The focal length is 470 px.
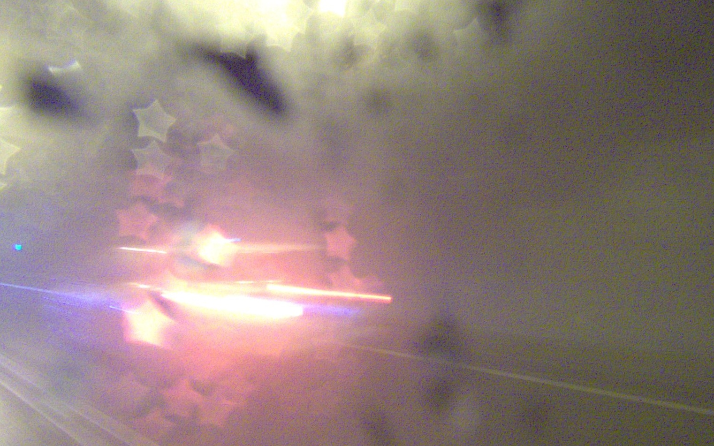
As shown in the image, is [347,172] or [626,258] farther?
[347,172]

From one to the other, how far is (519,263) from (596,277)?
41.9 inches

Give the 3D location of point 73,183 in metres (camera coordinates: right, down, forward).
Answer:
(-13.74, -1.88, 23.03)

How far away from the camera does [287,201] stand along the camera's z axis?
1031cm

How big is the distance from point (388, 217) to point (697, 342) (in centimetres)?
482

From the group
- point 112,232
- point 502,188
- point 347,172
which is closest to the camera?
point 502,188

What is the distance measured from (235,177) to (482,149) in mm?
6520

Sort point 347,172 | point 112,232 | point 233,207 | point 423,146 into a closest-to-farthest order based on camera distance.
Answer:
point 423,146 → point 347,172 → point 233,207 → point 112,232

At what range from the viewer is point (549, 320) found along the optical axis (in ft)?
20.7

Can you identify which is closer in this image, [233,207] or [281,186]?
[281,186]

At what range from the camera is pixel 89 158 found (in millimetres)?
17728

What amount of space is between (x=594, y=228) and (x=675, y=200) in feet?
3.13

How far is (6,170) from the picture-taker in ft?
67.3

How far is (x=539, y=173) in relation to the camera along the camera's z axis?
21.7 feet

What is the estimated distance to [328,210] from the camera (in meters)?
9.53

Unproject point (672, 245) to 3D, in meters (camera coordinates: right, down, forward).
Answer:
(3.76, 0.26, 5.50)

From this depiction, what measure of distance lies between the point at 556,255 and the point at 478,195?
1.50 m

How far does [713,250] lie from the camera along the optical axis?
5.28 m

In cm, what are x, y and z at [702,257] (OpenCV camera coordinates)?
(398, 39, 532)

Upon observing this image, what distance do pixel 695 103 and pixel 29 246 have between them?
3388 centimetres

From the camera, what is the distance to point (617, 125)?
5922mm

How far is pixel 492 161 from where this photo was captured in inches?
279
